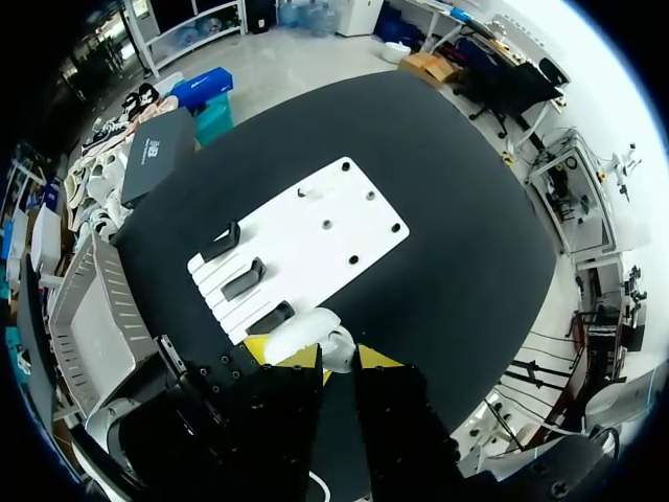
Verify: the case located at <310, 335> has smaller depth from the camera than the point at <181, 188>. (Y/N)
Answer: Y
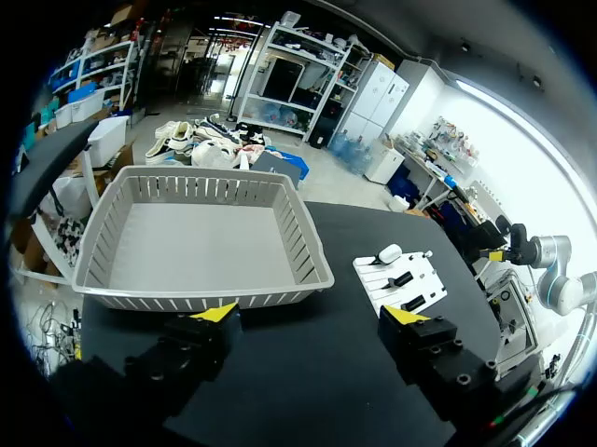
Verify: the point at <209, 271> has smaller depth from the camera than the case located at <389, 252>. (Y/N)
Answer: Y
